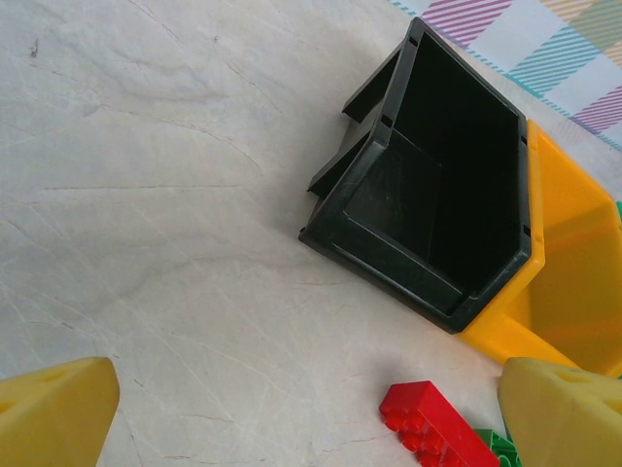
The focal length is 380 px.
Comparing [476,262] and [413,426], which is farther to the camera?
[476,262]

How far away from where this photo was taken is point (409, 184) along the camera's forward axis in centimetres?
31.3

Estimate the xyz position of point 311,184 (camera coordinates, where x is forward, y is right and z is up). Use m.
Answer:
(0.252, 0.004, 0.033)

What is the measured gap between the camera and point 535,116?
52.7 centimetres

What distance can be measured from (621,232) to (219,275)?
1.048 ft

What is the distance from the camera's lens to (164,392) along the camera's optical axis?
17.0cm

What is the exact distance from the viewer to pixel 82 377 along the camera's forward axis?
0.260ft

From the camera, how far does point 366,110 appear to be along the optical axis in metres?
0.29

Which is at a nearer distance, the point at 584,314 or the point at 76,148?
the point at 76,148

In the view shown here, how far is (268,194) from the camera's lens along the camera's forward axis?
0.24 meters

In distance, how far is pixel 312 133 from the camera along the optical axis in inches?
11.16

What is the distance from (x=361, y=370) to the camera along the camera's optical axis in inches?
8.91

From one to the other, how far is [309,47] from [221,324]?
0.25m

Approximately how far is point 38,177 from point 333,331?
0.17m

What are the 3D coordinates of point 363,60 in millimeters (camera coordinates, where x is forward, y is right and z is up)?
(357, 55, 163)

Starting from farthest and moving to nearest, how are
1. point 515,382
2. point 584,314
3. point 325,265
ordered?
point 584,314 → point 325,265 → point 515,382

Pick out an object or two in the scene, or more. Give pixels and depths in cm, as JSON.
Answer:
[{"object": "black container", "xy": [389, 263], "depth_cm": 21.9}, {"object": "red lego", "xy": [437, 423], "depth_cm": 20.2}]
